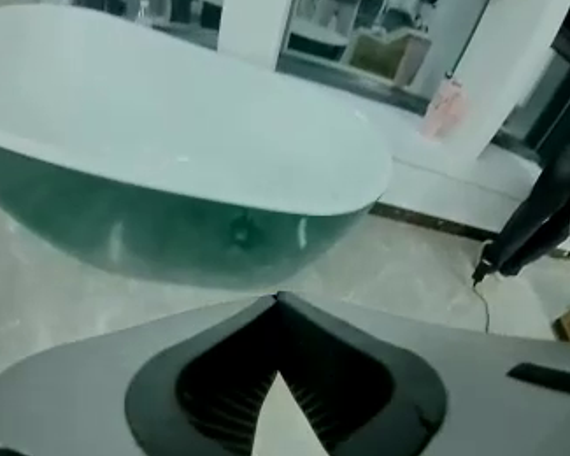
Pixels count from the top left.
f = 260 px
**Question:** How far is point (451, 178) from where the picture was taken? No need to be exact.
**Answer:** 102 cm

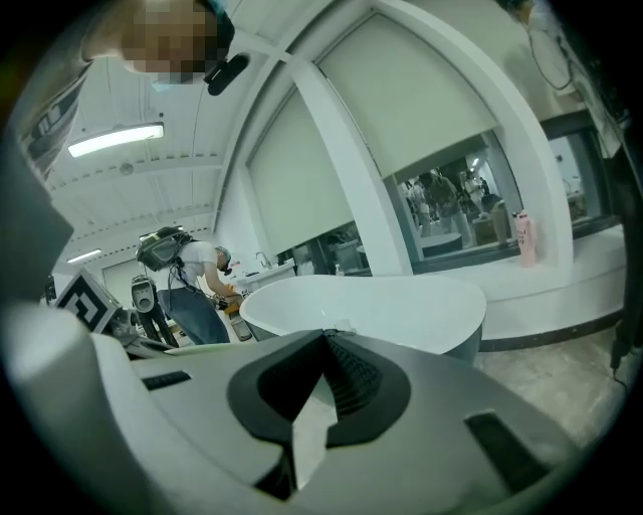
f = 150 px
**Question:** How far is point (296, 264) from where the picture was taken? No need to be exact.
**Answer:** 210 cm

